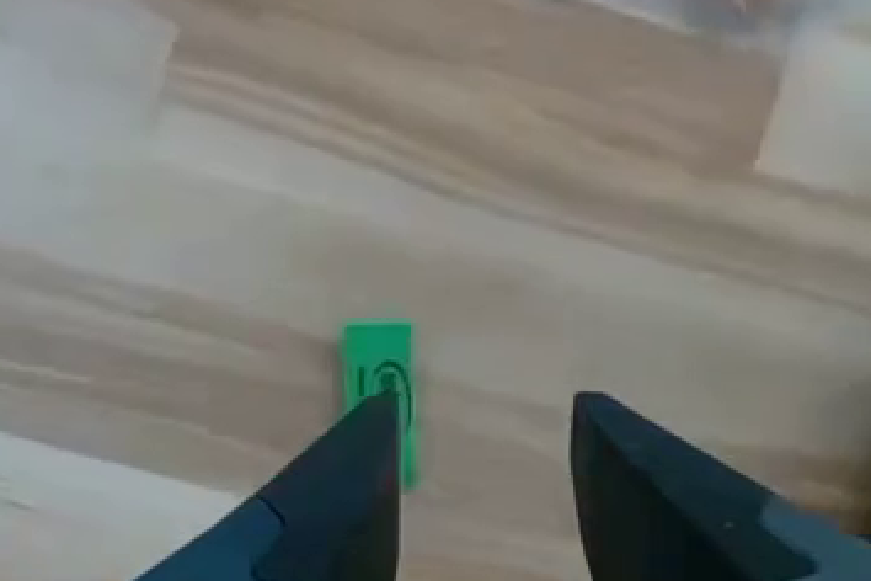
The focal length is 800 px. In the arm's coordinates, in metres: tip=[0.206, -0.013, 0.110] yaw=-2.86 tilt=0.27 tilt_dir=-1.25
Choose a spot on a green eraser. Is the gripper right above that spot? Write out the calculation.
Green eraser: at (375, 340)
Going straight down, the gripper lands at: (463, 316)
Offset right in the image ≈ -0.026 m
Offset up in the image ≈ -0.006 m
Image right, in the arm's axes = (cos(yaw), sin(yaw)) = (cos(-2.86), sin(-2.86)) = (-0.961, -0.278)
Image up, in the arm's axes = (-sin(yaw), cos(yaw)) = (0.278, -0.961)
Move = offset right × image right + offset up × image up = -0.026 × (-0.961, -0.278) + (-0.006) × (0.278, -0.961) = (0.023, 0.013) m
New position = tip + move = (0.206, -0.013) + (0.023, 0.013) = (0.229, 0.000) m
Length of the move = √(0.023² + 0.013²) = 0.026 m
Lined up (within 0.02 m)? 0.026 ≥ 0.02, so no
